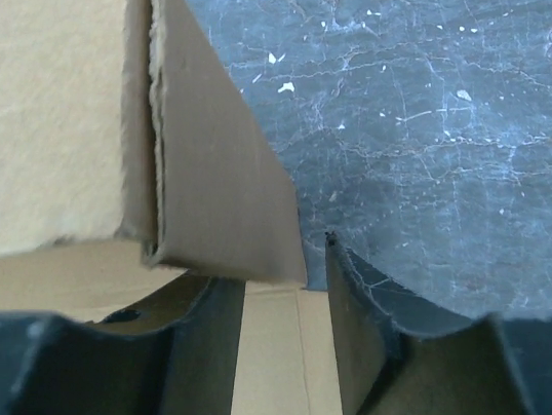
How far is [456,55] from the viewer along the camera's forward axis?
0.245 metres

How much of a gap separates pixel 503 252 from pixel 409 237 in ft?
0.166

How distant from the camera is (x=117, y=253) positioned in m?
0.261

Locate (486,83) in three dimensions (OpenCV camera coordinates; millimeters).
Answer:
(129, -76, 238)

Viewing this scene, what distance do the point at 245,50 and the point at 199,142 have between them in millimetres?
211

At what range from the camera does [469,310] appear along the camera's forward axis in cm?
21.5

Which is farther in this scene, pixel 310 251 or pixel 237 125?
pixel 310 251

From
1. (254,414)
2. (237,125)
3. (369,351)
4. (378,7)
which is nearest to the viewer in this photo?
(369,351)

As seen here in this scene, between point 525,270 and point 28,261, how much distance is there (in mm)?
308

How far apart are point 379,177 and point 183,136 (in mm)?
180

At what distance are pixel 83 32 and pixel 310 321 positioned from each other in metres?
0.193

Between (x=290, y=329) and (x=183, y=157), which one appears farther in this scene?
(x=290, y=329)

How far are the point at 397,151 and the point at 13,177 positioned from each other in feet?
0.693

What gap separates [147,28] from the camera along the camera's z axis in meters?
0.073

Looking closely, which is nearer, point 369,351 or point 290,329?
point 369,351

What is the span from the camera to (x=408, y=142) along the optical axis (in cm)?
24.0

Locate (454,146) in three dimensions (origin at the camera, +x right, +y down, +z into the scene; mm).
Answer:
(106, -37, 234)

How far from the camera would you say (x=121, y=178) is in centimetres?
6.2

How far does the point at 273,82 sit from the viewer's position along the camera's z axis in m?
0.266

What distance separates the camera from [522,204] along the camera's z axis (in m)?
0.220

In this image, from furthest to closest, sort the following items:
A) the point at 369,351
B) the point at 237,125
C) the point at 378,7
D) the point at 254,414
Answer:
the point at 378,7 → the point at 254,414 → the point at 237,125 → the point at 369,351

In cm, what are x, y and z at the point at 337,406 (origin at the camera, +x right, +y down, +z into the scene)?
(3.3, 10.8, 21.8)

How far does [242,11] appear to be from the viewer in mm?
282
